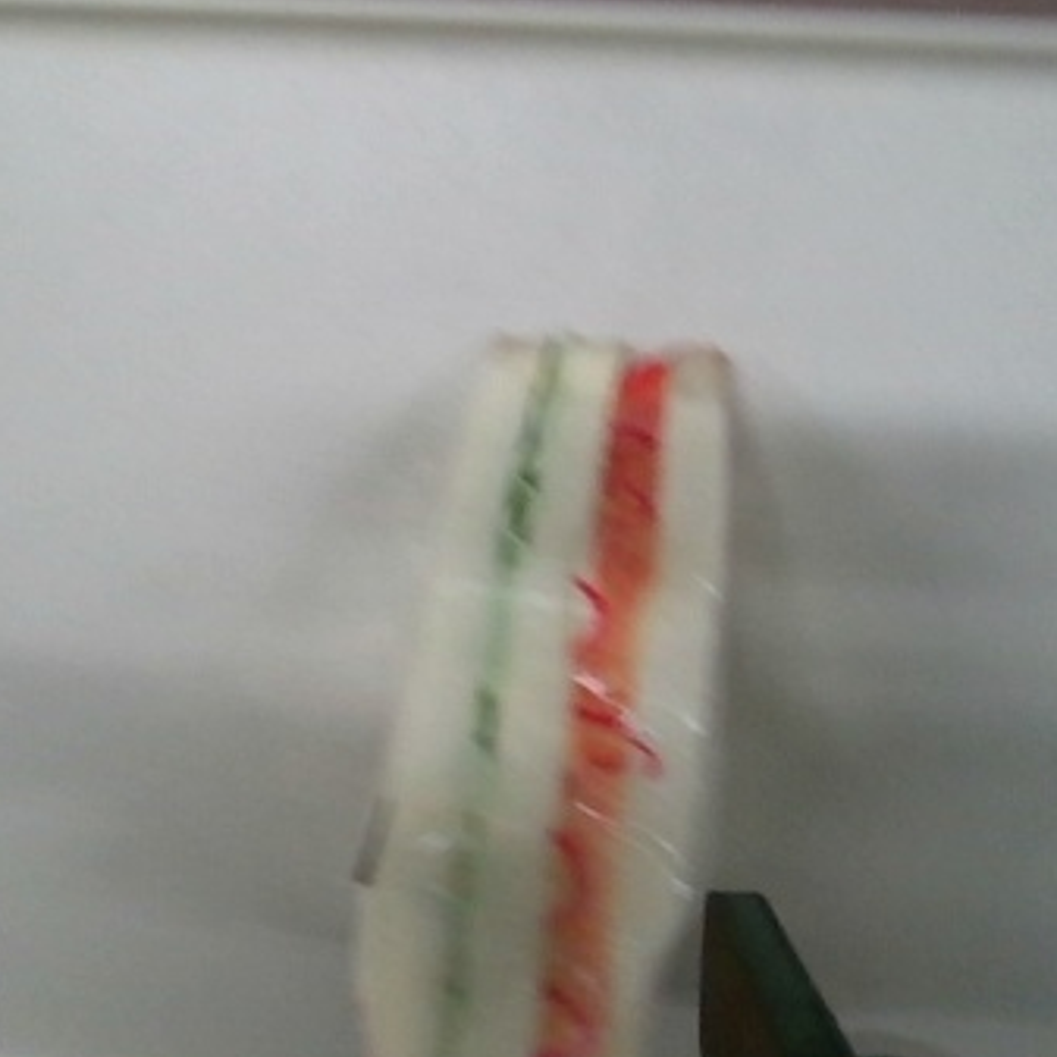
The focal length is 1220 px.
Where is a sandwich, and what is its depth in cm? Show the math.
Position in the image: (556, 754)
Endpoints: (385, 753), (703, 824)
Size in the image = √((703 − 385)² + (824 − 753)²) = 326 px
True size ≈ 5.0 cm
Distance from the camera = focal length × true size / size in the image = 1220 × 5.0 / 326 = 18.7 cm
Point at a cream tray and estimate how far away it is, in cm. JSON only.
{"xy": [61, 377], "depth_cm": 26.1}
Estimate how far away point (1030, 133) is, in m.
0.224
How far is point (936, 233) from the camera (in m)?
0.231
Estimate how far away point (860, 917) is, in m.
0.269
